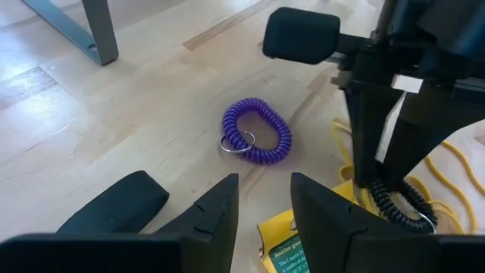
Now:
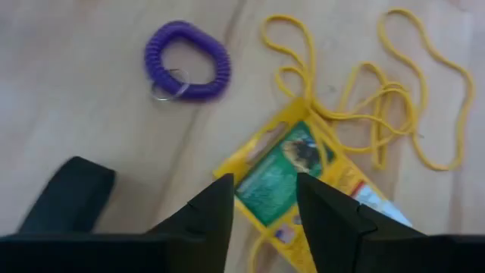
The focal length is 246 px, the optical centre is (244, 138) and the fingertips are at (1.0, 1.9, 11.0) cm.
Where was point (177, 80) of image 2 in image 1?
[244, 139]
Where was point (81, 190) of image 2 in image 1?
[137, 198]
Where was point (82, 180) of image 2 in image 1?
[142, 190]
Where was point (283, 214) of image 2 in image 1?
out of view
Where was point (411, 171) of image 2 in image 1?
out of view
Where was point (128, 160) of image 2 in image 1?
[182, 190]
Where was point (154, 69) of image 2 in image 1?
[227, 126]
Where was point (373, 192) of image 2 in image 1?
out of view
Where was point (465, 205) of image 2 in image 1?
out of view
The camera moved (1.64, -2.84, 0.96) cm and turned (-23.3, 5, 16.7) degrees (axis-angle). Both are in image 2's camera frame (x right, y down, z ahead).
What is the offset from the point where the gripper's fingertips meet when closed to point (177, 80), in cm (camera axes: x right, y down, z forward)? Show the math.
Match in image 1: (244, 139)
Lens distortion: small
Corrected for the turn = (244, 139) rotated by (23.3, -5, -16.7) degrees = (206, 38)
Disparity in y = 38 − 80 = -42 px
Pixels from centre = 38 − 138 = -100 px
Depth = (focal length × move down − pixels from centre × move ahead) ÷ disparity = (246 × (-2.84) − (-100) × 0.96) ÷ (-42) = (-698.64 − (-96)) ÷ (-42) = -602.64 ÷ (-42) = 14.3 cm
Right of the camera = (x − centre x) × depth ÷ focal length = (177 − 244) × 14.3 ÷ 246 = -3.9 cm
Down from the camera = (y − centre y) × depth ÷ focal length = (80 − 138) × 14.3 ÷ 246 = -3.4 cm
From the fingertips = (right, down, depth) − fingertips = (-3.9, -3.4, 14.3) − (1.0, 1.9, 11.0) = (-4.9, -5.3, 3.3) cm
Is that point where the fingertips would close? no
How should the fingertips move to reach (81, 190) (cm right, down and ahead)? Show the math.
Match in image 1: (137, 198)
Lens distortion: small
Corrected for the turn = (137, 198) rotated by (23.3, -5, -16.7) degrees = (123, 130)
Disparity in y = 130 − 190 = -60 px
Pixels from centre = 130 − 138 = -8 px
Depth = (focal length × move down − pixels from centre × move ahead) ÷ disparity = (246 × (-2.84) − (-8) × 0.96) ÷ (-60) = (-698.64 − (-7.68)) ÷ (-60) = -690.96 ÷ (-60) = 11.5 cm
Right of the camera = (x − centre x) × depth ÷ focal length = (81 − 244) × 11.5 ÷ 246 = -7.6 cm
Down from the camera = (y − centre y) × depth ÷ focal length = (190 − 138) × 11.5 ÷ 246 = 2.4 cm
From the fingertips = (right, down, depth) − fingertips = (-7.6, 2.4, 11.5) − (1.0, 1.9, 11.0) = (-8.6, 0.5, 0.5) cm
Is that point where the fingertips would close? no
